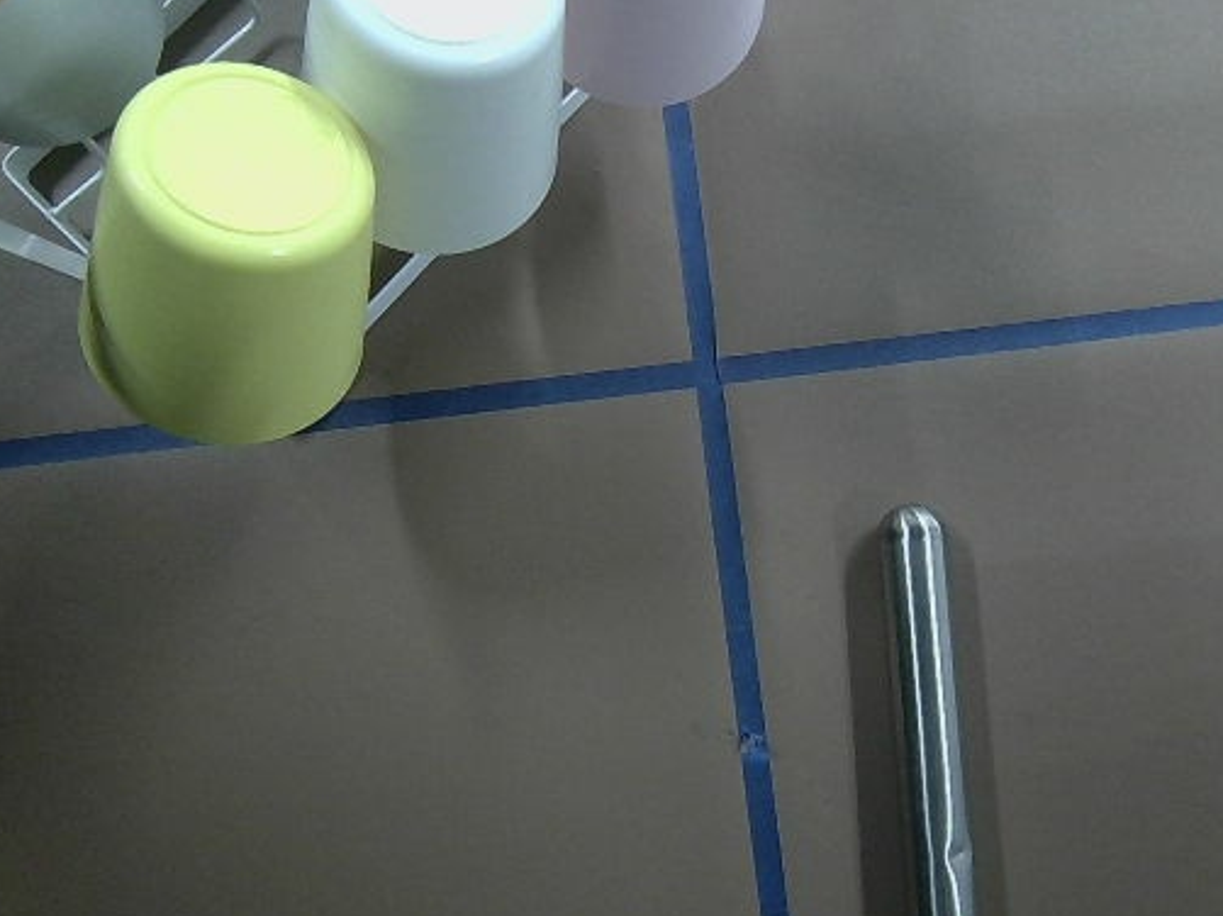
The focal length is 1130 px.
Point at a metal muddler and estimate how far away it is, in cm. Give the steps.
Location: (914, 539)
Edge pixels: (905, 769), (963, 765)
Apparent size = sqrt((963 - 905)^2 + (769 - 765)^2) = 58 px
Real size ≈ 2.0 cm
Distance from the camera = focal length * real size / apparent size = 1130 * 2.0 / 58 = 39.0 cm
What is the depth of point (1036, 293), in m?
0.41
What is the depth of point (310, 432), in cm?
40.3
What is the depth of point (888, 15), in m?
0.42
